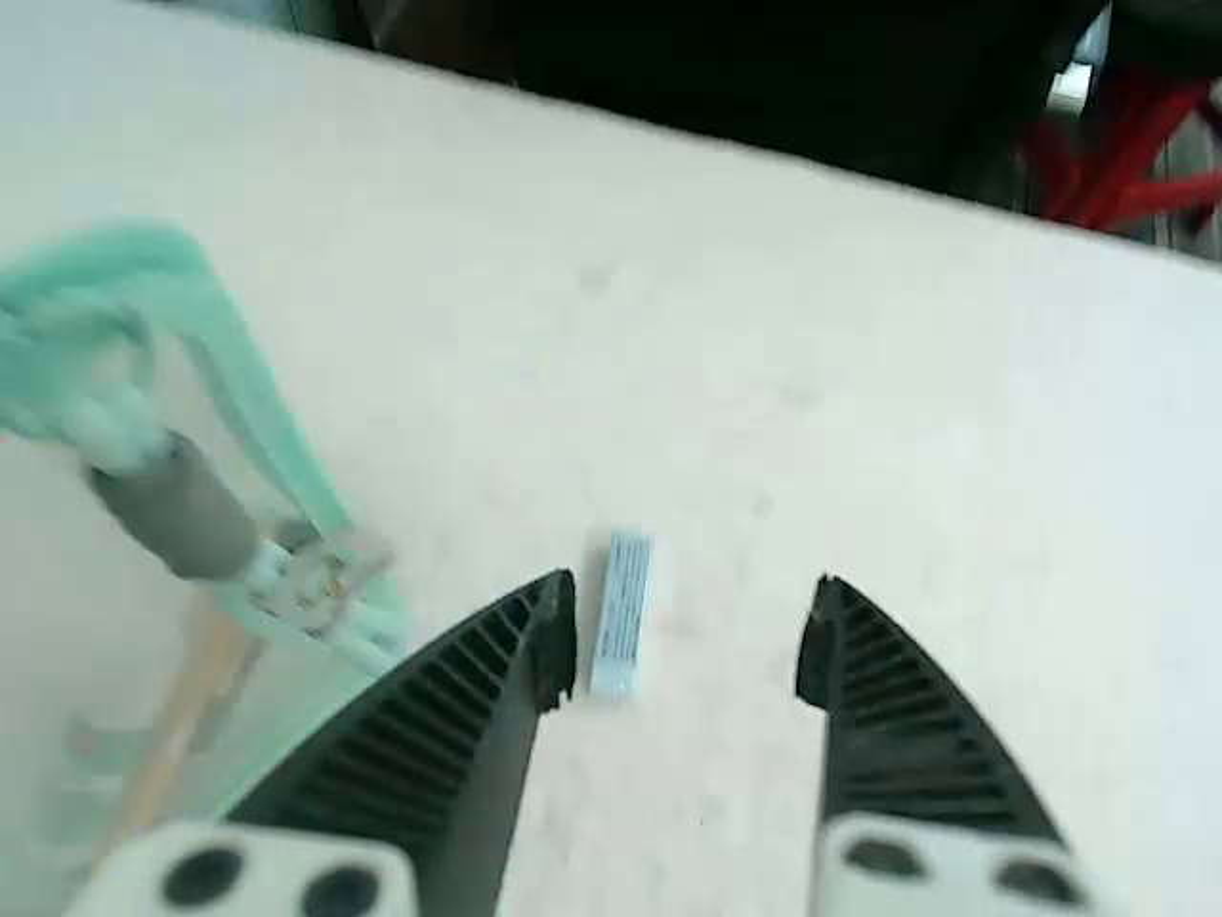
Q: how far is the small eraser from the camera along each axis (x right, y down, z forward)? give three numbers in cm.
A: (0.9, 6.3, 33.4)
